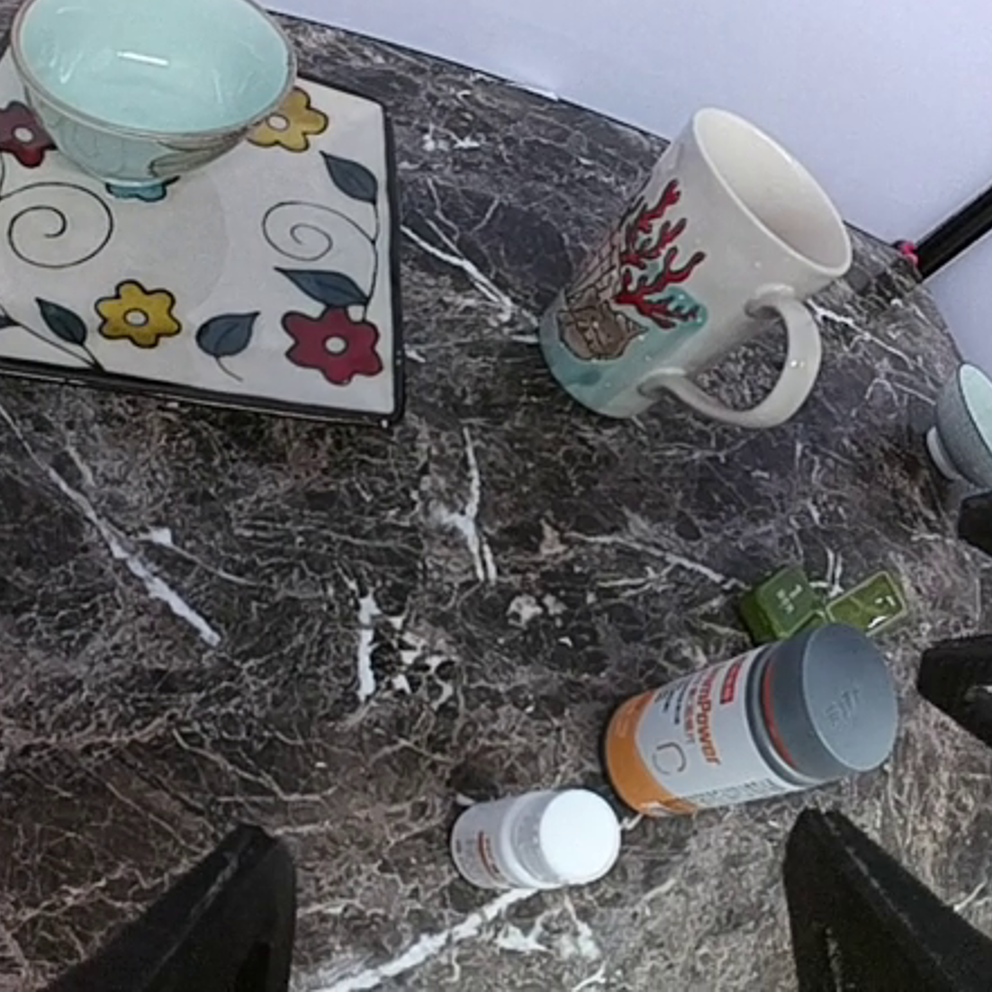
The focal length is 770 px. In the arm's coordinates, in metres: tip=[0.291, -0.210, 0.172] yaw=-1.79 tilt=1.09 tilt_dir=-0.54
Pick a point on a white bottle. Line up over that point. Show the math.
White bottle: at (540, 840)
Where the gripper would land: (269, 875)
Gap right in the image ≈ 0.063 m
Gap up in the image ≈ 0.014 m
Image right, in the arm's axes = (cos(yaw), sin(yaw)) = (cos(-1.79), sin(-1.79)) = (-0.217, -0.976)
Image up, in the arm's axes = (-sin(yaw), cos(yaw)) = (0.976, -0.217)
Move = gap right * image right + gap up * image up = 0.063 * (-0.217, -0.976) + 0.014 * (0.976, -0.217) = (0.000, -0.065) m
Goal = tip + move = (0.291, -0.210) + (0.000, -0.065) = (0.291, -0.275) m
Length of the move = sqrt(0.000^2 + (-0.065)^2) = 0.065 m
Lined up before the move (within 0.02 m)? 0.065 >= 0.02, so no
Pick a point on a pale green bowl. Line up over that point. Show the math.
Pale green bowl: at (151, 68)
Where the gripper would land: (269, 875)
Gap right in the image ≈ -0.124 m
Gap up in the image ≈ 0.292 m
Image right, in the arm's axes = (cos(yaw), sin(yaw)) = (cos(-1.79), sin(-1.79)) = (-0.217, -0.976)
Image up, in the arm's axes = (-sin(yaw), cos(yaw)) = (0.976, -0.217)
Move = gap right * image right + gap up * image up = -0.124 * (-0.217, -0.976) + 0.292 * (0.976, -0.217) = (0.312, 0.058) m
Goal = tip + move = (0.291, -0.210) + (0.312, 0.058) = (0.603, -0.152) m
Length of the move = sqrt(0.312^2 + 0.058^2) = 0.317 m
Lined up before the move (within 0.02 m)? 0.317 >= 0.02, so no
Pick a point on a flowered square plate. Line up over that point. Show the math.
Flowered square plate: at (237, 284)
Where the gripper would land: (269, 875)
Gap right in the image ≈ -0.051 m
Gap up in the image ≈ 0.217 m
Image right, in the arm's axes = (cos(yaw), sin(yaw)) = (cos(-1.79), sin(-1.79)) = (-0.217, -0.976)
Image up, in the arm's axes = (-sin(yaw), cos(yaw)) = (0.976, -0.217)
Move = gap right * image right + gap up * image up = -0.051 * (-0.217, -0.976) + 0.217 * (0.976, -0.217) = (0.223, 0.003) m
Goal = tip + move = (0.291, -0.210) + (0.223, 0.003) = (0.514, -0.207) m
Length of the move = sqrt(0.223^2 + 0.003^2) = 0.223 m
Lined up before the move (within 0.02 m)? 0.223 >= 0.02, so no
